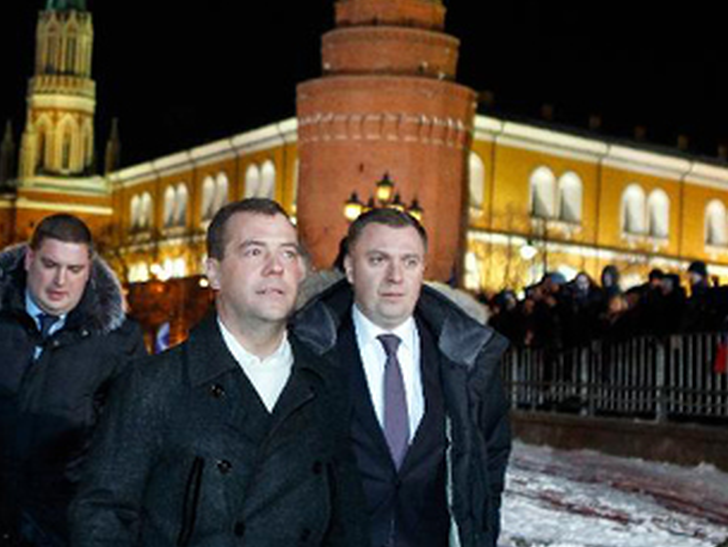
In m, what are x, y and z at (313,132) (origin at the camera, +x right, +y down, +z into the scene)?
(-1.92, -5.39, 63.09)

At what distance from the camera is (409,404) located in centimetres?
513

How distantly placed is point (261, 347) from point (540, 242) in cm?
6341

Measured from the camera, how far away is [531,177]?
7003 centimetres

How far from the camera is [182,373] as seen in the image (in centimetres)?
437

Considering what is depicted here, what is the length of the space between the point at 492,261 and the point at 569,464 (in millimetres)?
51939

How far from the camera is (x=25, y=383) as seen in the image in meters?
6.41

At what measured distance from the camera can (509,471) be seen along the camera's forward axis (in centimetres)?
1438

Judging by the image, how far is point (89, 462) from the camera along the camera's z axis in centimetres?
432

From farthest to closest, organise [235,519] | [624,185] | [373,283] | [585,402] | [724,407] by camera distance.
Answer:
[624,185] > [585,402] > [724,407] > [373,283] > [235,519]

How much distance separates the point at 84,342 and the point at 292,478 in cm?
240

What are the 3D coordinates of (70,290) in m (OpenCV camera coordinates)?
(-1.16, 0.07, 6.46)

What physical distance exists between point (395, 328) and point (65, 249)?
182cm

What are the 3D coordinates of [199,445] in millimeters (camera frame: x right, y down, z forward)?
(-427, 445, 4277)

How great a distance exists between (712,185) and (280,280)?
250ft

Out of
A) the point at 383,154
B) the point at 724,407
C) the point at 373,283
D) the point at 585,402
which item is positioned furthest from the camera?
the point at 383,154

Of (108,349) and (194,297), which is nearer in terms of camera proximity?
(108,349)

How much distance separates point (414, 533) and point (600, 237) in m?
68.2

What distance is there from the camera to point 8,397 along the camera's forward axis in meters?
6.43

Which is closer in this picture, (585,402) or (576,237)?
(585,402)

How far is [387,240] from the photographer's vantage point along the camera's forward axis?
5077 mm

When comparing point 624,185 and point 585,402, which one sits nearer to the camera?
point 585,402

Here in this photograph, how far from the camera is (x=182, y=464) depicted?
428 centimetres
